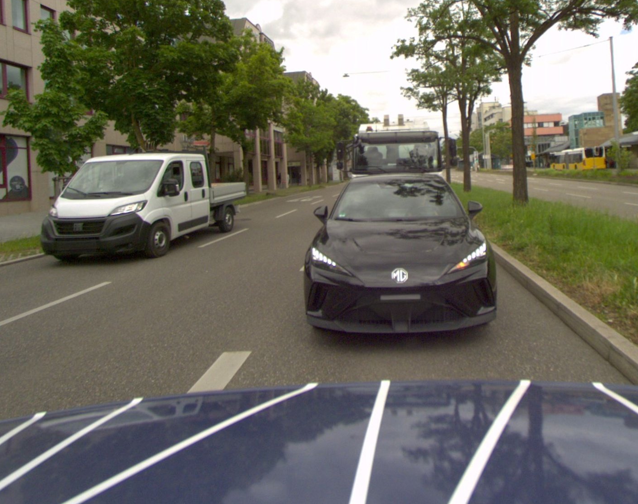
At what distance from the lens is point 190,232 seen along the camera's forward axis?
33.1 ft

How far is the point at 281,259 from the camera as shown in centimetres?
867

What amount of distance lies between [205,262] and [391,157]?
5097 millimetres

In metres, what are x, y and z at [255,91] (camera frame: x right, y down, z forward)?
(-3.41, -8.94, 22.57)

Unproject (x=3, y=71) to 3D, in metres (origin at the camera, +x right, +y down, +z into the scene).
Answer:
(-13.80, -8.17, 19.77)

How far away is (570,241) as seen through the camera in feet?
22.4

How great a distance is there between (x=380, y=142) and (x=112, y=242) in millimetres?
5669

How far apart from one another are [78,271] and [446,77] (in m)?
16.7

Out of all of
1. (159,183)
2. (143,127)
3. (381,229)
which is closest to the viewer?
(381,229)

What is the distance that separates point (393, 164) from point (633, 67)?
45996mm

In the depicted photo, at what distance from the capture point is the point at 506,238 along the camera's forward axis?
25.1 ft

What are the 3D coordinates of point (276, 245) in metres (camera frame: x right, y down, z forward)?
(-0.91, -0.21, 10.28)

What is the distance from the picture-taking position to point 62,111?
1218 centimetres

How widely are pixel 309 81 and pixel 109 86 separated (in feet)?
118

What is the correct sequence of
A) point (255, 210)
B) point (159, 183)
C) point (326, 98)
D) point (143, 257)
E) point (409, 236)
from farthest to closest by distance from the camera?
1. point (326, 98)
2. point (255, 210)
3. point (143, 257)
4. point (159, 183)
5. point (409, 236)

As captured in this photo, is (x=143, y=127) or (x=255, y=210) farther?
(x=255, y=210)

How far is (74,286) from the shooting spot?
772 cm

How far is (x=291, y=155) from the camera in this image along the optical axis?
2078 inches

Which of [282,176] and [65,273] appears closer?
[65,273]

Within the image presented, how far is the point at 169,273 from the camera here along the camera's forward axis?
811 cm

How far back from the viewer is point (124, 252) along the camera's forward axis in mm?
8370

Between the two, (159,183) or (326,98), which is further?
(326,98)

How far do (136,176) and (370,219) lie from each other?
7.77 metres
